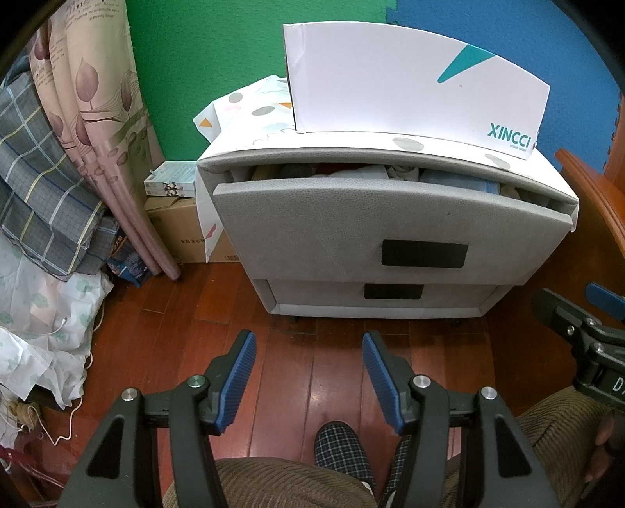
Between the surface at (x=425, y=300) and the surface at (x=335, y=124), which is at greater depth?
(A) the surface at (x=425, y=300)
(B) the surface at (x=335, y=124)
A
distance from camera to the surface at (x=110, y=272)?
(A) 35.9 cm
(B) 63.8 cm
B
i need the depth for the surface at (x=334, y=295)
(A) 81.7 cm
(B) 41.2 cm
B
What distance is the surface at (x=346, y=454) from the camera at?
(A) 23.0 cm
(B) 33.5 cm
B
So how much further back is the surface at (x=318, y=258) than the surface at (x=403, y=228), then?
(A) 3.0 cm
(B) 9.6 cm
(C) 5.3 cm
C
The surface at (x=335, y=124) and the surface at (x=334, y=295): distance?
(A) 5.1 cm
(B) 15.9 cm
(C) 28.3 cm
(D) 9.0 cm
C
